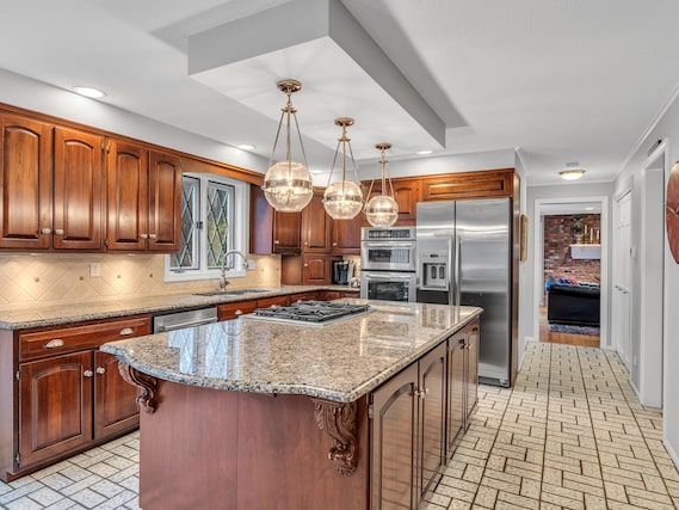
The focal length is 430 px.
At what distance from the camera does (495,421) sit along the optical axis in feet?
11.3

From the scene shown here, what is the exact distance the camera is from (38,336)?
2.44m

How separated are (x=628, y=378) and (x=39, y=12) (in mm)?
5857

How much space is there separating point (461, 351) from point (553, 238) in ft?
33.3

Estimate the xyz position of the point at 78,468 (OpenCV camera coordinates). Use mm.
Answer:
(-1575, 1286, 2557)

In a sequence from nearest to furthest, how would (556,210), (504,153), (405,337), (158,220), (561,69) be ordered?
(405,337), (561,69), (158,220), (504,153), (556,210)

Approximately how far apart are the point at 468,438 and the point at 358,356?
1833 millimetres

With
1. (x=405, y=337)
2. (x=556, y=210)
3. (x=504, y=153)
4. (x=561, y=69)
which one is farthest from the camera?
(x=556, y=210)

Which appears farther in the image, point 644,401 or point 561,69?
point 644,401

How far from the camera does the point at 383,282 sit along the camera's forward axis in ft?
16.2

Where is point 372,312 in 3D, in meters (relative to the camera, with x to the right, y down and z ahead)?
(0.24, 0.41, 3.07)

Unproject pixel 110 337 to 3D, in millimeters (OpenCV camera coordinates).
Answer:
(-1524, 547, 2826)

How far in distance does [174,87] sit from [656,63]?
2.94 m

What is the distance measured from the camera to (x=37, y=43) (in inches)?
89.8

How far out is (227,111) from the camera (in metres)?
3.33

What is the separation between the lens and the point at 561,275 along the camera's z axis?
37.7 ft

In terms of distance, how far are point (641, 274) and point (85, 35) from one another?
4.55m

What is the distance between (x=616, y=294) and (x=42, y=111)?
21.8 feet

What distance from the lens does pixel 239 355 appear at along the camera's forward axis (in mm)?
1725

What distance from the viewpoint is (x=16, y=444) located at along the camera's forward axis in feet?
7.81

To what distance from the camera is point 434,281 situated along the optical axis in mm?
4626

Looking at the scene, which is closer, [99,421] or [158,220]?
[99,421]

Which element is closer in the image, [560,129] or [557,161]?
[560,129]
